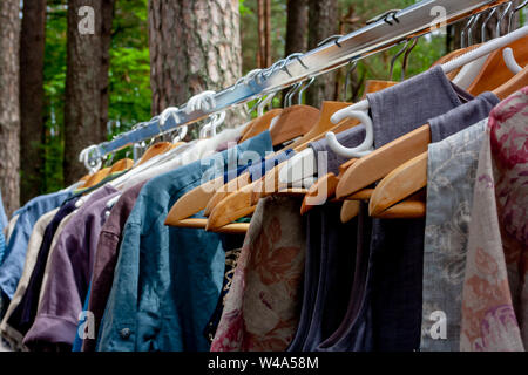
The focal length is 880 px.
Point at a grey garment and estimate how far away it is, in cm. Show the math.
Position in the image: (393, 238)
Opposite edges: (374, 348), (421, 74)
Apparent size = √((421 − 374)² + (348 − 74)²) = 278 px
True size ≈ 47.2 cm
Distance = focal length × true size / apparent size = 880 × 47.2 / 278 = 149.4 cm
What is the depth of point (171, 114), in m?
2.693
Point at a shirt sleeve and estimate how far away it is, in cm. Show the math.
Position in the image: (122, 297)
Opposite edges: (114, 350), (134, 223)
Apparent size = √((134 − 114)² + (350 − 223)²) = 129 px
True size ≈ 28.5 cm
Distance = focal length × true size / apparent size = 880 × 28.5 / 129 = 194.4 cm
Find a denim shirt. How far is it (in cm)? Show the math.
Position in the image: (166, 270)
Opposite edges: (137, 349), (215, 155)
Apparent size = √((215 − 137)² + (349 − 155)²) = 209 px
True size ≈ 47.7 cm
Distance = focal length × true size / apparent size = 880 × 47.7 / 209 = 200.8 cm
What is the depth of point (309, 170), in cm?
157.0
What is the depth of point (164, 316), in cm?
199.0
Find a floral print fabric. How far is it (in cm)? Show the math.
Position in the image: (448, 233)
Opposite edges: (437, 350), (458, 133)
Apparent size = √((458 − 437)² + (350 − 133)²) = 218 px
True size ≈ 33.2 cm
Distance = focal length × true size / apparent size = 880 × 33.2 / 218 = 134.0 cm
